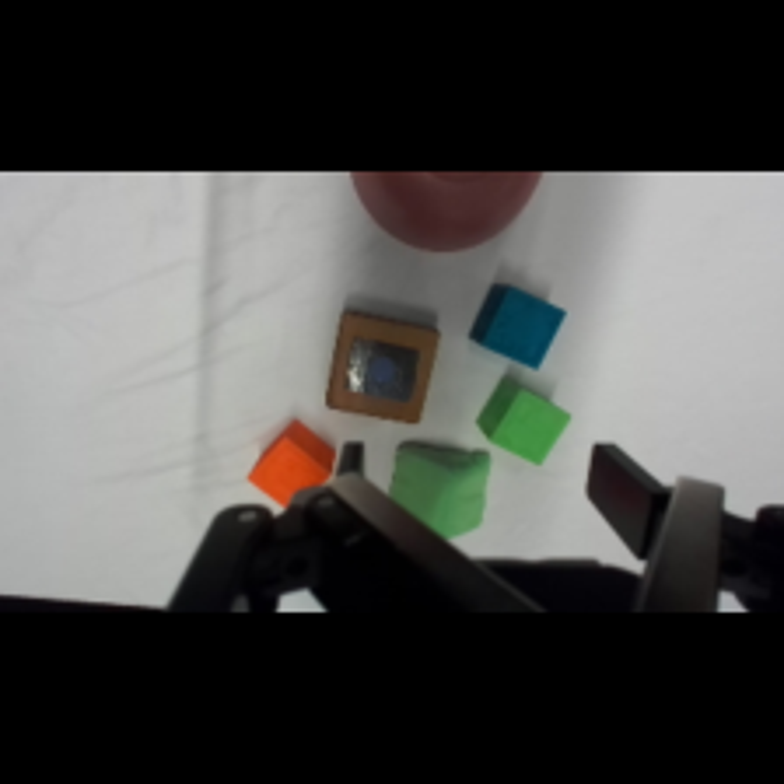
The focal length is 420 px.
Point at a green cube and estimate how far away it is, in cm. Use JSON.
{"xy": [516, 421], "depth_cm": 38.0}
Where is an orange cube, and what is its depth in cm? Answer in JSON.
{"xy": [299, 460], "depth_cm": 38.2}
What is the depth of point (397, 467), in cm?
42.4
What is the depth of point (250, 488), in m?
0.437
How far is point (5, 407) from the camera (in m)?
0.402
